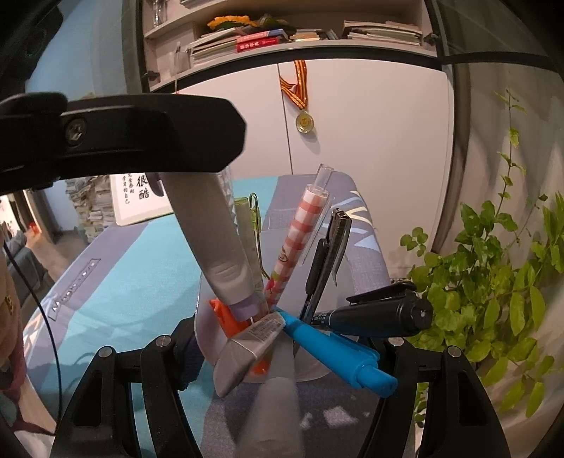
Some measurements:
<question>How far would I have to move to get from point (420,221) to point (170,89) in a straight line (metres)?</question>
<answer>1.012 metres</answer>
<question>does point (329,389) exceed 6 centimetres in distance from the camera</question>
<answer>Yep</answer>
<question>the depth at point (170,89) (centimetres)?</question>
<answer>56.3 centimetres</answer>
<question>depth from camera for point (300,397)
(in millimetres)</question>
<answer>124 millimetres</answer>
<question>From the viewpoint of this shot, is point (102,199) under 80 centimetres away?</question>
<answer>Nope</answer>
